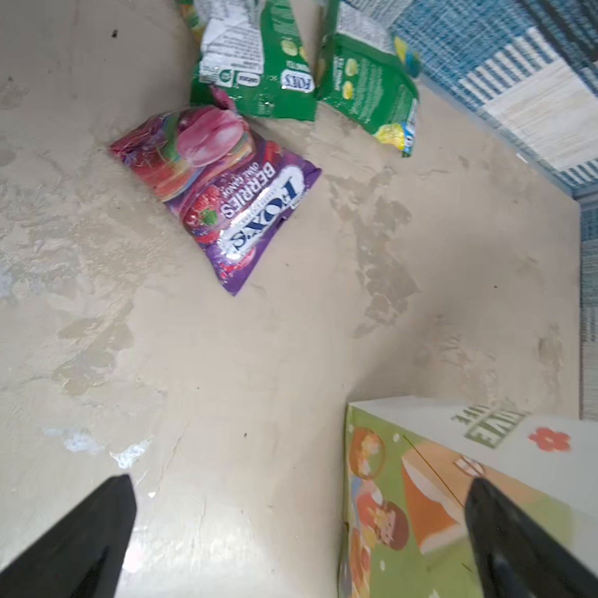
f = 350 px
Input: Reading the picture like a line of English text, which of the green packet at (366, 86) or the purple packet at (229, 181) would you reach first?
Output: the purple packet
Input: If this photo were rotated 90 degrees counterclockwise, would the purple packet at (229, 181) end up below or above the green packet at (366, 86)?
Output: below
